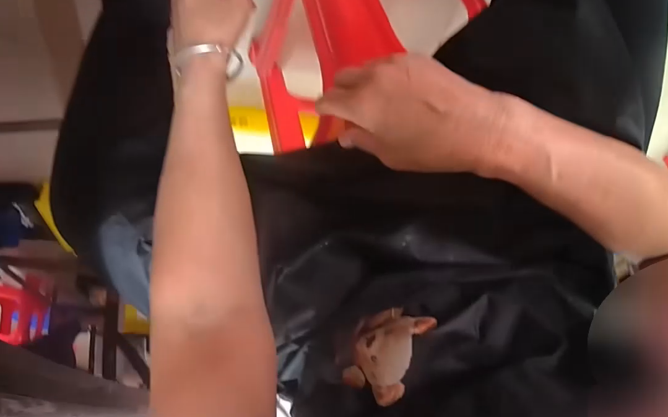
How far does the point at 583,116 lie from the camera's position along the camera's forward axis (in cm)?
19.9

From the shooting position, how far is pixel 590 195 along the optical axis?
197mm

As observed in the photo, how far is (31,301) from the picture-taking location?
1.802 meters

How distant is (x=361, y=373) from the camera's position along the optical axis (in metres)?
0.238

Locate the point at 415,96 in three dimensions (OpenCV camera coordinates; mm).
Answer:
(49, -65, 215)

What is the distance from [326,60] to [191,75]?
0.651 ft

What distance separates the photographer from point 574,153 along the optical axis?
0.192 metres

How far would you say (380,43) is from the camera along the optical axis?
401 mm

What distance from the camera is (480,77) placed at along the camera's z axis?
233 millimetres

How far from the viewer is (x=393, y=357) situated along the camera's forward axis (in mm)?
216

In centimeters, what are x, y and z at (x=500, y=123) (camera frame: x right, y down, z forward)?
(9.6, -4.7, 20.1)

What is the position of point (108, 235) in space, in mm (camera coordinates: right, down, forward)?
(-178, 24, 263)

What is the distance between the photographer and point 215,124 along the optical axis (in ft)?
0.899
